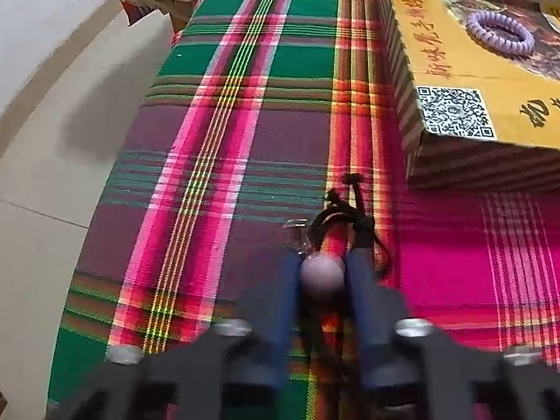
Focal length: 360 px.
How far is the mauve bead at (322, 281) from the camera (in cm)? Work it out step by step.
Physical size ≈ 1.6 cm
Endpoints: (322, 252), (322, 300)
Apparent size = 300 − 252 = 48 px
Depth = focal length × physical size ÷ apparent size = 360 × 1.6 ÷ 48 = 12.0 cm
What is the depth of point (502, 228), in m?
0.14
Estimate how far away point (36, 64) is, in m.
0.92
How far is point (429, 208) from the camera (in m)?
0.15
